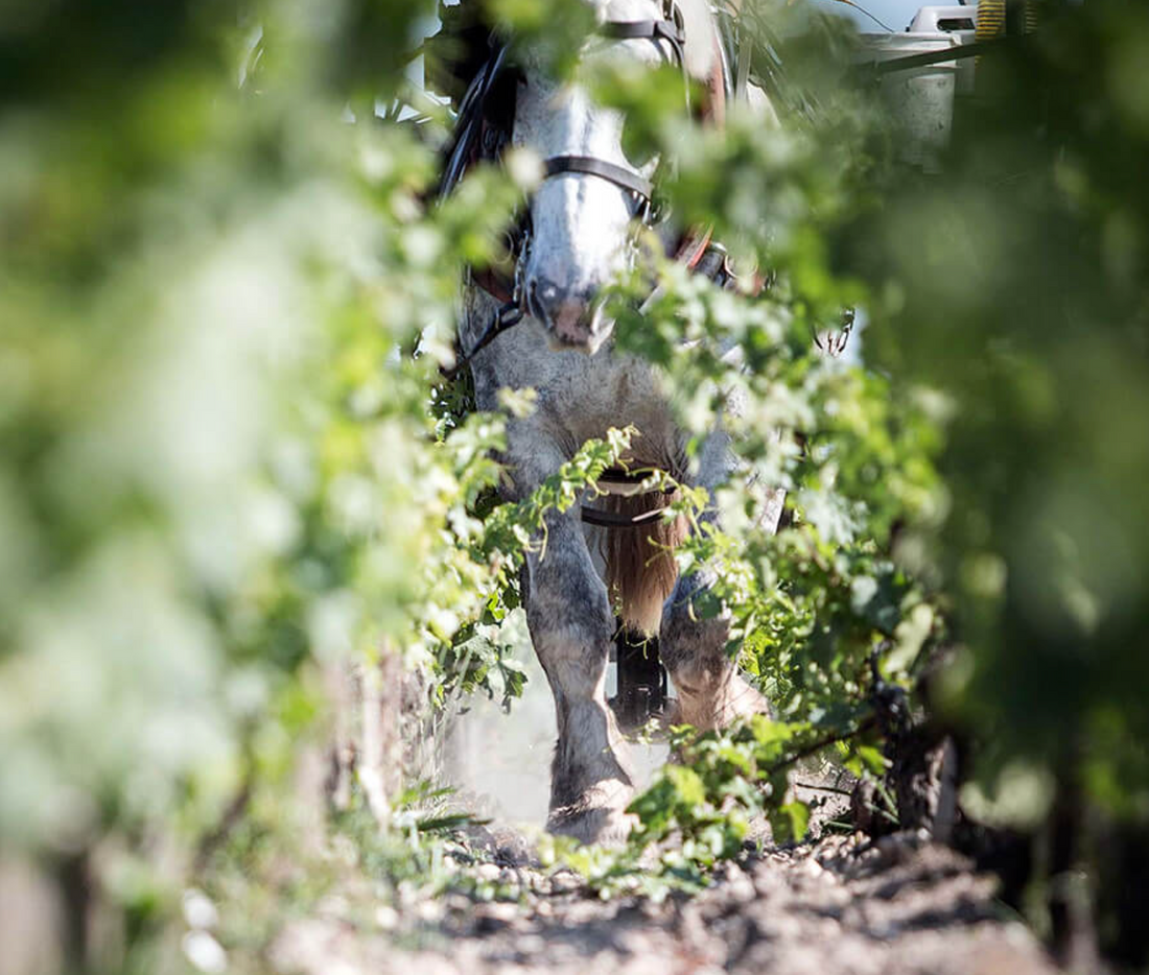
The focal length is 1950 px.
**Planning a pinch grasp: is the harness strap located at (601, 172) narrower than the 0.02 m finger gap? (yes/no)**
No.

